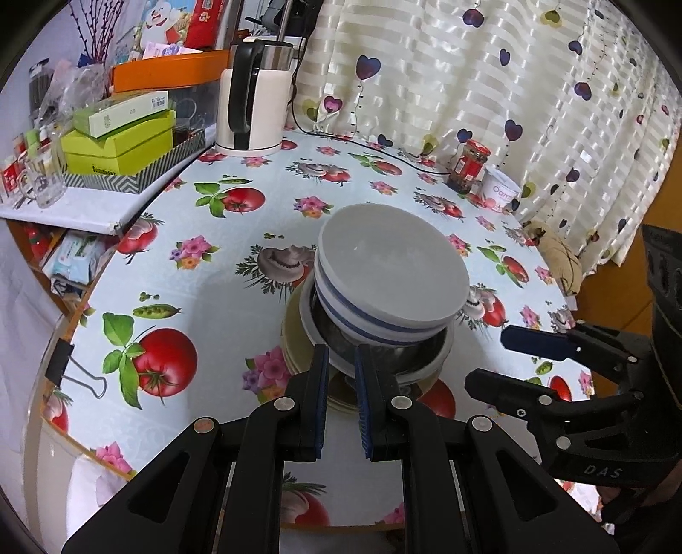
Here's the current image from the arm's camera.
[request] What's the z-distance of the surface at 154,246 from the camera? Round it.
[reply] 26 cm
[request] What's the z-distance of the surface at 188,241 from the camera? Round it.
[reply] 28 cm
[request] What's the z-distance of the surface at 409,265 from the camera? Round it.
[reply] 18 cm
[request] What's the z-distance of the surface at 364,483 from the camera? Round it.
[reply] 17 cm
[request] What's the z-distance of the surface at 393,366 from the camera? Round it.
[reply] 18 cm
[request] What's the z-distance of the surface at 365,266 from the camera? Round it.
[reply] 17 cm
